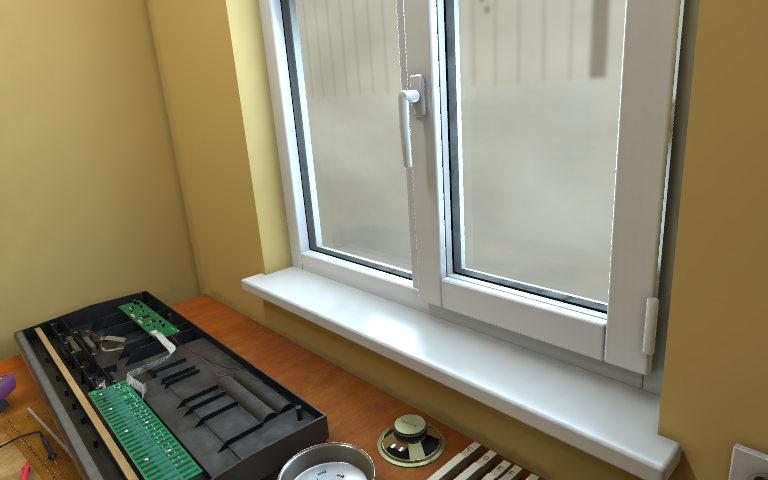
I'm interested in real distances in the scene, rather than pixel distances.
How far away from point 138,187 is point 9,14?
0.528m

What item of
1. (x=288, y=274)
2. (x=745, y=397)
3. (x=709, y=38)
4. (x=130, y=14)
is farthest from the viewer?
(x=130, y=14)

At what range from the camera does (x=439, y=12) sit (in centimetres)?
84.2

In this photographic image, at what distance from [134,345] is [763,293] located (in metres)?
1.274

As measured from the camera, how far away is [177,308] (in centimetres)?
156.0

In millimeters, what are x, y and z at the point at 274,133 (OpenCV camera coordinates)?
(-283, -275, 1299)

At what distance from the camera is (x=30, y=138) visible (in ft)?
4.396

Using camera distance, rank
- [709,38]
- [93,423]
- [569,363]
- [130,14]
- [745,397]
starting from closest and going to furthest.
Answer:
[709,38]
[745,397]
[569,363]
[93,423]
[130,14]

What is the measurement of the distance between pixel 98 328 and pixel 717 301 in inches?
57.56

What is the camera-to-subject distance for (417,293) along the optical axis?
1050 mm

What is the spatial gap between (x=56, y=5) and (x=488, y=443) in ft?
4.941

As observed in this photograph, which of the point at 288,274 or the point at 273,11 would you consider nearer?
the point at 273,11

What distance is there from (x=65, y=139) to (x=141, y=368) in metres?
0.717

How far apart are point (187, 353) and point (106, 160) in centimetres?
67.1

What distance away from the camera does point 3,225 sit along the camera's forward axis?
133.0 cm

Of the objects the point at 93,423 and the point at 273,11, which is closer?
the point at 93,423

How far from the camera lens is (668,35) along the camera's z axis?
0.587m

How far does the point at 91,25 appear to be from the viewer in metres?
1.393

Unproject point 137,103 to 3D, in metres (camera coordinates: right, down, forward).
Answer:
(-0.738, -0.409, 1.505)

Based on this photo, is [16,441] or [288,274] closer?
[16,441]

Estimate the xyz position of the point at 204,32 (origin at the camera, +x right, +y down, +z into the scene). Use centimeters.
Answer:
(-45.3, -52.4, 126.8)

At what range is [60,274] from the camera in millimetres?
1439

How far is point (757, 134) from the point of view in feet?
1.632
